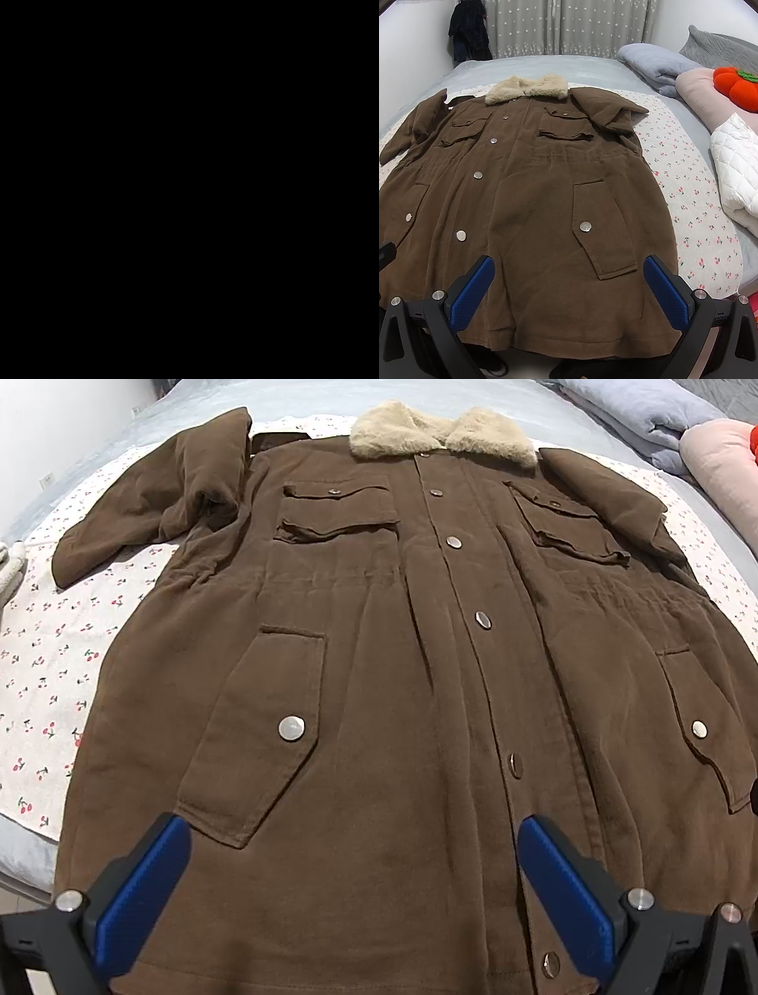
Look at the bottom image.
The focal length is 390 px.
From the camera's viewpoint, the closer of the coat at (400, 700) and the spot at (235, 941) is the spot at (235, 941).
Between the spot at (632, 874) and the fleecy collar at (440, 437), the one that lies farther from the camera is the fleecy collar at (440, 437).
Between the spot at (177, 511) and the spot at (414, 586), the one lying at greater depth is the spot at (177, 511).
